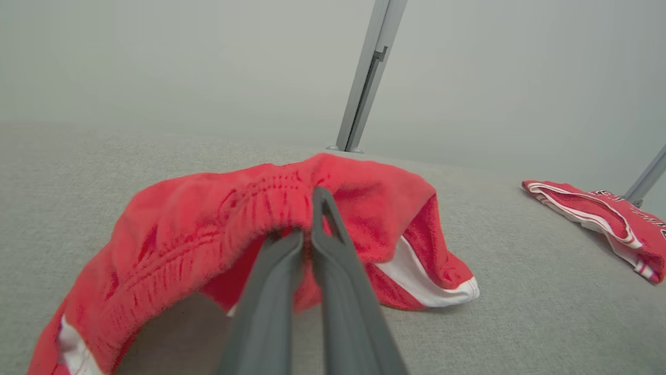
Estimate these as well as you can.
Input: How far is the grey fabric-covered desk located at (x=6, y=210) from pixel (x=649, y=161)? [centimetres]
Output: Straight line: 152.4 cm.
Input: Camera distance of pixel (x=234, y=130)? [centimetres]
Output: Somewhere near 73.3 cm.
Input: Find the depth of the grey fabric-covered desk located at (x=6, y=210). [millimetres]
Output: It's about 227 mm away.
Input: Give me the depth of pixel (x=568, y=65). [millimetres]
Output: 781 mm or so.
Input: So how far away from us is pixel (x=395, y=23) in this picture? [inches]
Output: Depth: 26.2 in.
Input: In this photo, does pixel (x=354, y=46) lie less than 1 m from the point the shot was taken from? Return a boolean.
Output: true
